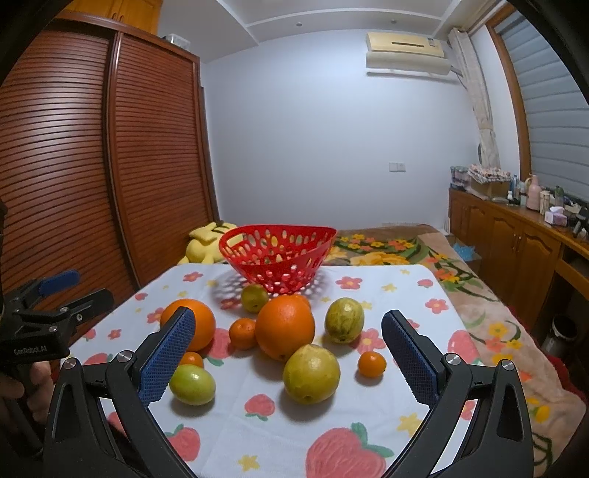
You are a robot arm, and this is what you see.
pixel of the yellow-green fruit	(x=311, y=373)
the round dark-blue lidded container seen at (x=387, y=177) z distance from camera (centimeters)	No round dark-blue lidded container in view
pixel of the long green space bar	Not found
